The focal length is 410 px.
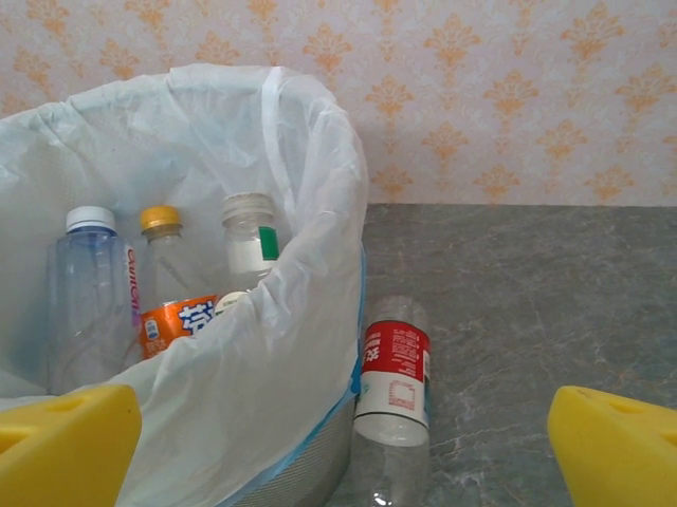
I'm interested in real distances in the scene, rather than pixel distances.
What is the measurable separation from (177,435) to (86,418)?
6.8 cm

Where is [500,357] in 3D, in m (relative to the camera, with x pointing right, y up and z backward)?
(0.160, -0.109, -0.418)

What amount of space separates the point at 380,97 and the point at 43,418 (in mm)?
505

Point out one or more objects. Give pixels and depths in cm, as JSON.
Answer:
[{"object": "red-and-white-labelled bottle", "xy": [391, 375], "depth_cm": 35.1}]

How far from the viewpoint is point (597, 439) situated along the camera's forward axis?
0.08 metres

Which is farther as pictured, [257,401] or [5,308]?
[5,308]

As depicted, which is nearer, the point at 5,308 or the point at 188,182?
the point at 5,308

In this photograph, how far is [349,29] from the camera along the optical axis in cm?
46.6

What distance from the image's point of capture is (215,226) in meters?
0.35

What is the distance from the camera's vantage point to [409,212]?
1.959ft

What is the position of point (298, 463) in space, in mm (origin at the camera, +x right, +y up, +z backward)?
(-28, -137, -263)

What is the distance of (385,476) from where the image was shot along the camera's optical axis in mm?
327

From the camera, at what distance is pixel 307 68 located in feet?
1.66

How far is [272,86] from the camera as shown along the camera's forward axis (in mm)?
275

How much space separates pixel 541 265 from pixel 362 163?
1.244ft

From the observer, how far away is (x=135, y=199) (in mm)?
336

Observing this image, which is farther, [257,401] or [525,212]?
[525,212]

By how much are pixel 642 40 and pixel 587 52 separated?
0.163ft
